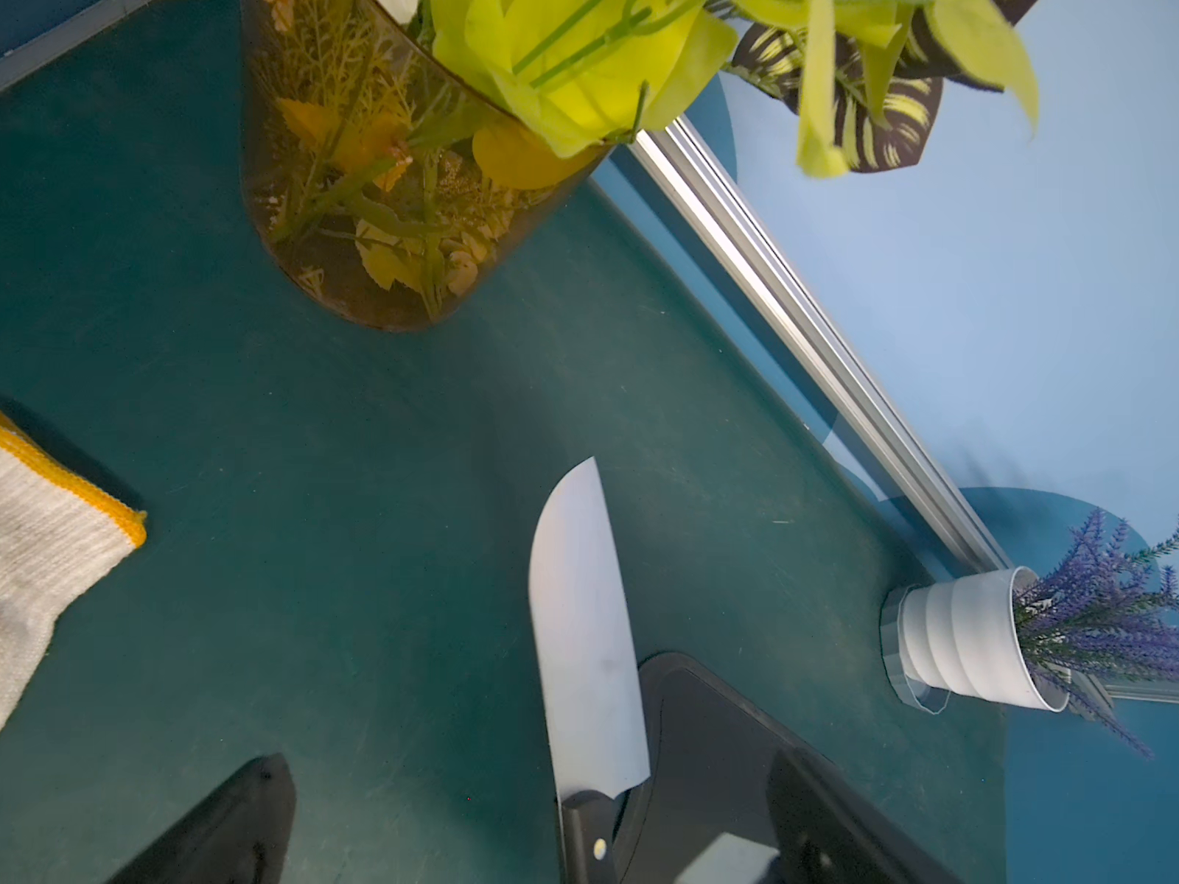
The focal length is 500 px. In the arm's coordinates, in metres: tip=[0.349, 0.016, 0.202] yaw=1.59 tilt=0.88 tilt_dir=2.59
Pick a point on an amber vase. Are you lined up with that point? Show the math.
Amber vase: pixel (369, 192)
Where the gripper would land if it went straight down: (328, 656)
Offset right in the image ≈ -0.013 m (measured parallel to the ground, though from here the point appears right of the landing spot)
Offset up in the image ≈ 0.192 m
Image right, in the arm's axes = (cos(yaw), sin(yaw)) = (cos(1.59), sin(1.59)) = (-0.019, 1.000)
Image up, in the arm's axes = (-sin(yaw), cos(yaw)) = (-1.000, -0.019)
Move = offset right · image right + offset up · image up = -0.013 · (-0.019, 1.000) + 0.192 · (-1.000, -0.019) = (-0.192, -0.017) m
New position = tip + move = (0.349, 0.016) + (-0.192, -0.017) = (0.157, -0.001) m
Distance to move = √((-0.192)² + (-0.017)²) = 0.193 m
Lined up (within 0.02 m)? 0.193 ≥ 0.02, so no
